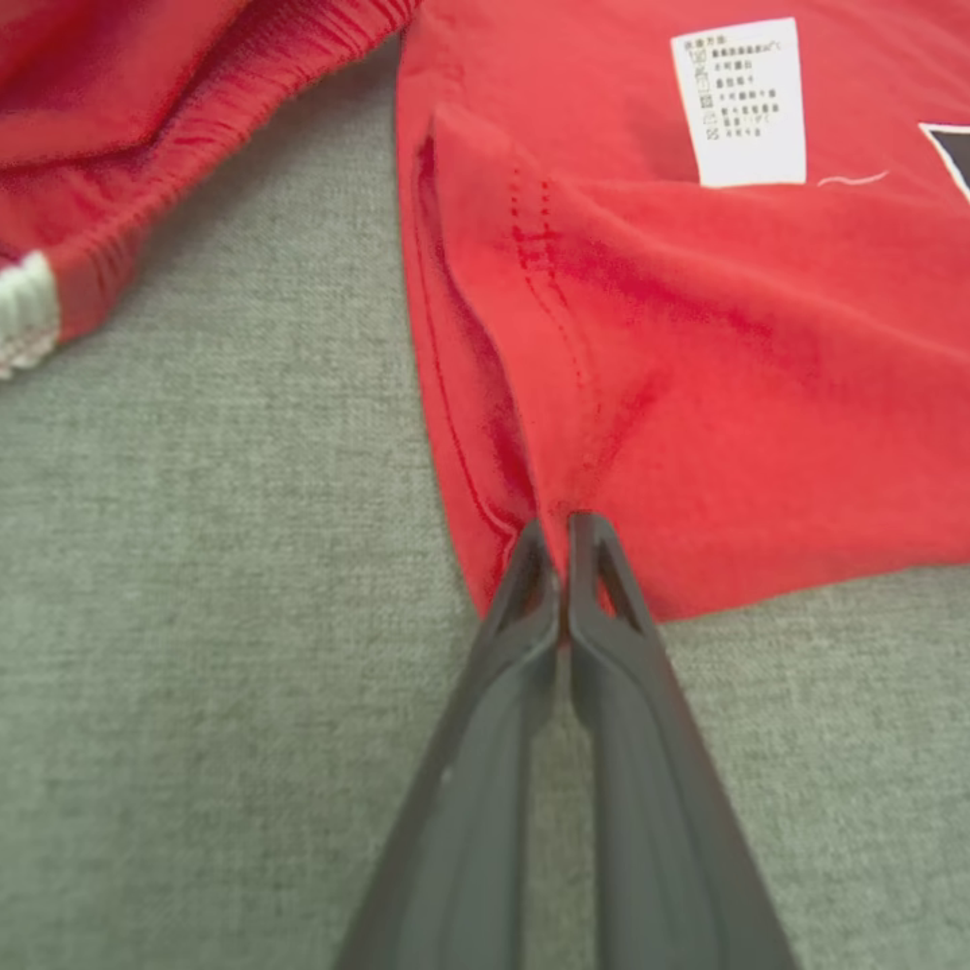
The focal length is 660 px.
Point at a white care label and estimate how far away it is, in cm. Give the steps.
Pixel: (740, 76)
Endpoints: (685, 114), (800, 99)
Size in the image = √((800 − 685)² + (114 − 99)²) = 116 px
Actual size ≈ 2.4 cm
Distance = focal length × actual size ÷ size in the image = 660 × 2.4 ÷ 116 = 13.7 cm
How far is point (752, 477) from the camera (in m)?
0.12
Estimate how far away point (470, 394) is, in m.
0.11
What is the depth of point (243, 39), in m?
0.10
